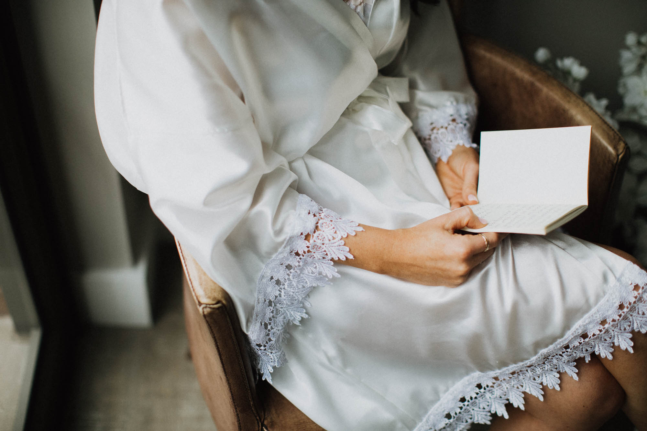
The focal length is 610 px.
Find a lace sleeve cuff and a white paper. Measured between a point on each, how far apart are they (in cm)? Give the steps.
Lace sleeve cuff: pixel (295, 279), depth ≈ 58.3 cm
White paper: pixel (531, 177), depth ≈ 62.6 cm
Difference across the image ≈ 26.0 cm
Depth difference = 62.6 − 58.3 = 4.3 cm
Total distance = √(difference across the image² + depth difference²) = √(26.0² + 4.3²) = 26.4 cm
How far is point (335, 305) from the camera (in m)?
0.599
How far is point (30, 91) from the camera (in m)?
0.790
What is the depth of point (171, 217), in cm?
55.5
